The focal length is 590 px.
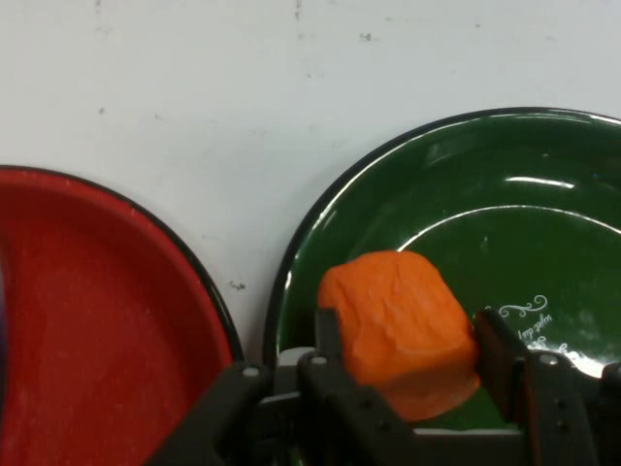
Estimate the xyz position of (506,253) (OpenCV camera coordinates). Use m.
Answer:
(0.086, 0.009, 0.259)

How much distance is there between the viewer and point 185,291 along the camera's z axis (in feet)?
0.75

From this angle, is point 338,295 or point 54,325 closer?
point 338,295

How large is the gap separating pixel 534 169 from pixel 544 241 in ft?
0.11

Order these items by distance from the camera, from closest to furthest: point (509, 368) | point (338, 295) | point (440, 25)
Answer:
point (509, 368)
point (338, 295)
point (440, 25)

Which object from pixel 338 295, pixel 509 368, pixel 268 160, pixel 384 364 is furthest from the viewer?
pixel 268 160

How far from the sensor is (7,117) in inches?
12.14

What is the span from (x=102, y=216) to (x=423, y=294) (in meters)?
0.14

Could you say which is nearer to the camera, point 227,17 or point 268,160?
point 268,160

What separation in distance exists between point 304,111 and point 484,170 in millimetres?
96

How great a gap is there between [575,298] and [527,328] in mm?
26

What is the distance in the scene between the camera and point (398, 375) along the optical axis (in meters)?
0.18

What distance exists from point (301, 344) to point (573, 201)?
14.0cm

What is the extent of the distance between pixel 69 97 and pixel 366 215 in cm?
17.5

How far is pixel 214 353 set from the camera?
8.45 inches

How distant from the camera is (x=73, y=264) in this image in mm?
260

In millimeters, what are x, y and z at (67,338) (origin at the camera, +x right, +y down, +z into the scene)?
(-103, 45, 251)

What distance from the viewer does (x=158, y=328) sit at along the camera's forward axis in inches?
9.69

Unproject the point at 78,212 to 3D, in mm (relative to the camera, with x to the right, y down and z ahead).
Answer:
(-99, -9, 250)

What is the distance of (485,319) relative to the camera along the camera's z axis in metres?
0.18

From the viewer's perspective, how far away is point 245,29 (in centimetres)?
32.8

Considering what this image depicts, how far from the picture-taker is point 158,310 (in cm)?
24.6

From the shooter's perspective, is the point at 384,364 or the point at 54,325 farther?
the point at 54,325
